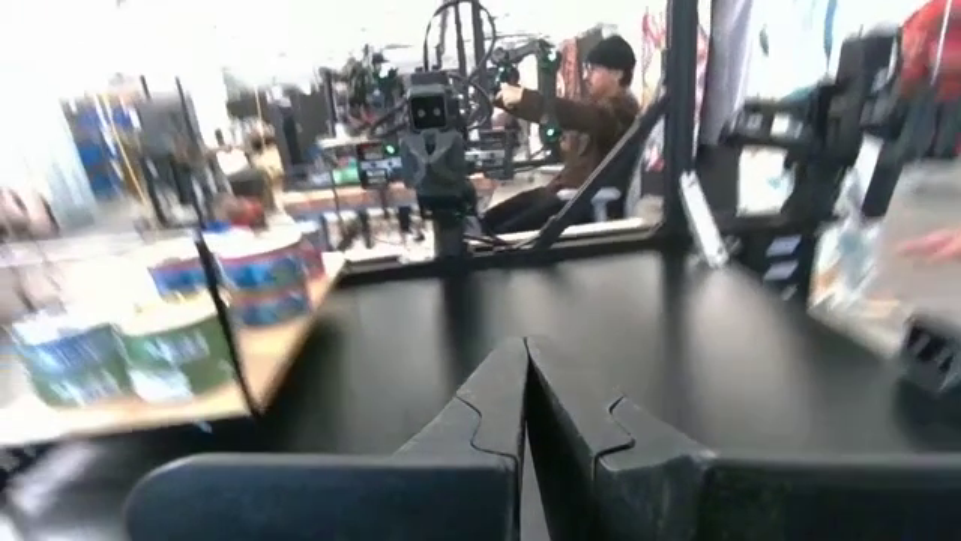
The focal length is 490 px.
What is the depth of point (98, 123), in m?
3.778
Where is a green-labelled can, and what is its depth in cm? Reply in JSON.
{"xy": [171, 337], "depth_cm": 36.2}
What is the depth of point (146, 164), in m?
3.891
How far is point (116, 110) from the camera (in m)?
3.741
